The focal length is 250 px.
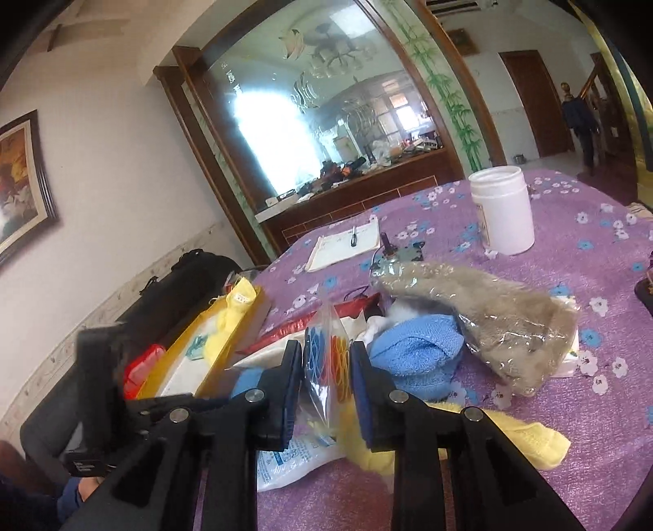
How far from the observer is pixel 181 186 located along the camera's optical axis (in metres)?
1.590

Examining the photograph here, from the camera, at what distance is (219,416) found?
0.067 metres

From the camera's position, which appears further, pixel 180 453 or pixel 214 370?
pixel 214 370

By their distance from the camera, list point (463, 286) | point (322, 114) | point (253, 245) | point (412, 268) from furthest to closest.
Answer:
point (253, 245) > point (322, 114) > point (412, 268) > point (463, 286)

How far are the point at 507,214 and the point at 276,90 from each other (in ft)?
5.080

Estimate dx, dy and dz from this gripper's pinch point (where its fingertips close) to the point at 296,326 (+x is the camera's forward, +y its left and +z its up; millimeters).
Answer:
(114, 27, -7)

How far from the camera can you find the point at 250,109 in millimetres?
1340

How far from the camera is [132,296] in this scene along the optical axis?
1.197 metres

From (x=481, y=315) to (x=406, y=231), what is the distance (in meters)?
0.387

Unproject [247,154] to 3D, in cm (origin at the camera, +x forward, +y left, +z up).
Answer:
(155.8, 53.0, 90.0)

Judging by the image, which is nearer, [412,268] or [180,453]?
[180,453]

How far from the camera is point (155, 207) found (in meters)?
1.404

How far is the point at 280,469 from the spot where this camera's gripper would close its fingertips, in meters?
0.101

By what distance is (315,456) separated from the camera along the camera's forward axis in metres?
0.138

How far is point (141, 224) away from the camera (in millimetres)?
1310

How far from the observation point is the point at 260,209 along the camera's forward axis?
61.05 inches

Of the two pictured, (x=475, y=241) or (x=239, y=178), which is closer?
(x=475, y=241)

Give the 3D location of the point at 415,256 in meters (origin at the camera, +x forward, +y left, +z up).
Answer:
(0.282, -0.110, 0.030)

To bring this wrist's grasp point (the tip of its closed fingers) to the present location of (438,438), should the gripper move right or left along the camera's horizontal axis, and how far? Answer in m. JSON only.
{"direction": "right", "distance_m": 0.035}

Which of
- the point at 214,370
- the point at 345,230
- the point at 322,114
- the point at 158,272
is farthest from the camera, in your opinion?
the point at 158,272

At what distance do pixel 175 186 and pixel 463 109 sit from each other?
1947 millimetres

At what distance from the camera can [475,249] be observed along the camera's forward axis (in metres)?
0.321

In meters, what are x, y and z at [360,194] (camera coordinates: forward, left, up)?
(1.237, -0.196, 0.451)

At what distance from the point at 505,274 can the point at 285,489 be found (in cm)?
31.7

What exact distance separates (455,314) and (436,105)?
4.041 feet

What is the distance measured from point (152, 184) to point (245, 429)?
1.907 meters

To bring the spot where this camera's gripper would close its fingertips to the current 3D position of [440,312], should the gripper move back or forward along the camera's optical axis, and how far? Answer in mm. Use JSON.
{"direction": "forward", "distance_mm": 46}
